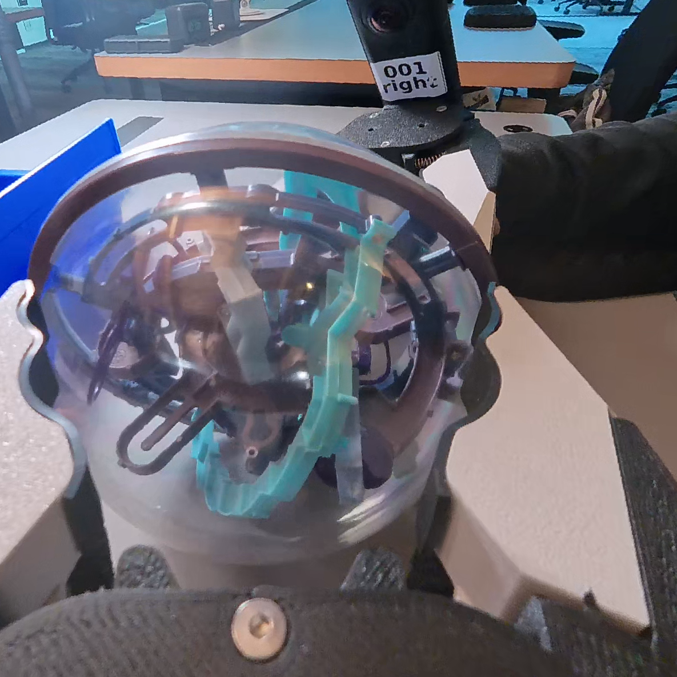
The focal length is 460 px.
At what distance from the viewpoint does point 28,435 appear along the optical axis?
7.1cm

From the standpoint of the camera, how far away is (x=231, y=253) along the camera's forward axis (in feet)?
0.37

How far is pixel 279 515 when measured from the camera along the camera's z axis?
0.15 m

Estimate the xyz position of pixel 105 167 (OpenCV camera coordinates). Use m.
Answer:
(-0.059, -0.043, 0.104)

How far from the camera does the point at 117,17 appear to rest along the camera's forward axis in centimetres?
311.4

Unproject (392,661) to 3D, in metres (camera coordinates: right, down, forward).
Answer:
(0.005, 0.033, 0.051)

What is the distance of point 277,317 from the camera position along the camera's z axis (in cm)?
12.2

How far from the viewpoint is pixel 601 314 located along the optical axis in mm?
348

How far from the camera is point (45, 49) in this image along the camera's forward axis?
12.954 feet

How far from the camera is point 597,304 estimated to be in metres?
0.36

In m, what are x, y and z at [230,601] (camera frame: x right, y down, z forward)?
(-0.013, 0.030, 0.053)

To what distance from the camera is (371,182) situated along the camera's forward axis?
0.366ft
